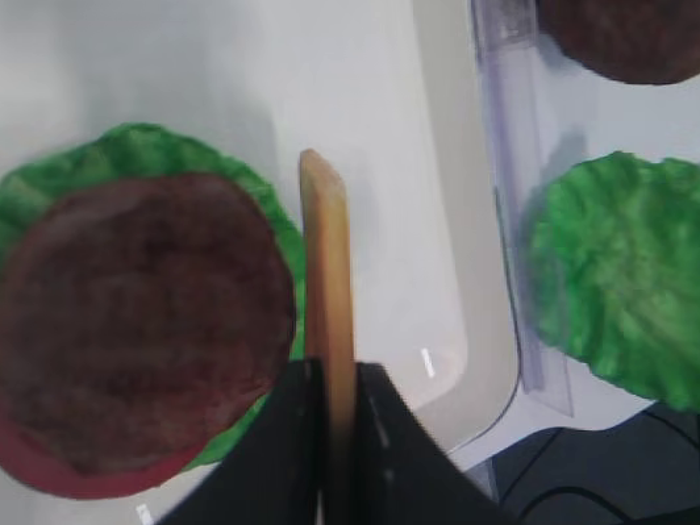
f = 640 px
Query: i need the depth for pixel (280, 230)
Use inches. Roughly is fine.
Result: 9
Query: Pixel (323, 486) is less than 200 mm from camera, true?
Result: Yep.
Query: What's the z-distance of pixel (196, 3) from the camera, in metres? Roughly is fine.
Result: 0.21
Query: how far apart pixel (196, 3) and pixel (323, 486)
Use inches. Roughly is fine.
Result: 7
